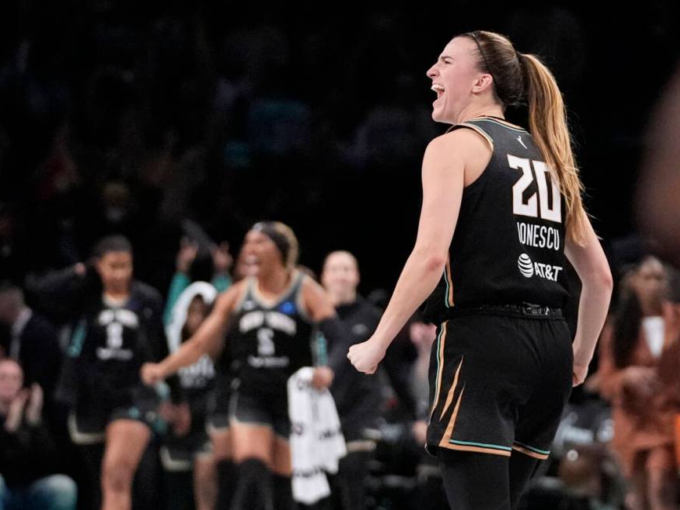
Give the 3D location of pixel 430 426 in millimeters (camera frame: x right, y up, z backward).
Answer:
(231, -439, -5853)

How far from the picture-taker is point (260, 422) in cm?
1465

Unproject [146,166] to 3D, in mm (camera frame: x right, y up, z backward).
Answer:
(-1840, 838, -21719)

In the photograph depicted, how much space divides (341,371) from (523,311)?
9861mm

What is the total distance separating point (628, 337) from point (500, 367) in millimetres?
9920

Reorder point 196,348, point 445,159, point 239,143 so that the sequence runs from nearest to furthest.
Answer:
1. point 445,159
2. point 196,348
3. point 239,143

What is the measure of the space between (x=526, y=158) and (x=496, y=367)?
2.05 feet

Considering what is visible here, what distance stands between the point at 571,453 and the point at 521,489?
34.1ft

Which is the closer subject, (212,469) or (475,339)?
(475,339)

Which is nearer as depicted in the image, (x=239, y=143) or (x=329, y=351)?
(x=329, y=351)

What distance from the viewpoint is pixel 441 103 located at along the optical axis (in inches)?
253

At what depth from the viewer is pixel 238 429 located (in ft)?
48.0

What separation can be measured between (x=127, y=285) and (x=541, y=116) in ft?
36.1

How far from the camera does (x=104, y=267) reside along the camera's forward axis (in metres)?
16.9

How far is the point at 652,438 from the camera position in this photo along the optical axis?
1522 cm

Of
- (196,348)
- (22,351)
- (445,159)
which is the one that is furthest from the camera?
(22,351)

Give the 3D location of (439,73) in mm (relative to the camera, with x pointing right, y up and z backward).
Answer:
(278, 506, -6367)

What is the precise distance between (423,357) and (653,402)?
11.5 ft

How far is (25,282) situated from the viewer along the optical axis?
20135 mm

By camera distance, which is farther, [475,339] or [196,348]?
[196,348]

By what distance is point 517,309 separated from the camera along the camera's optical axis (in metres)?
5.97

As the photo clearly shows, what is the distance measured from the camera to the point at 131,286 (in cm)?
1721

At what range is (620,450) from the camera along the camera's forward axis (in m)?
15.5
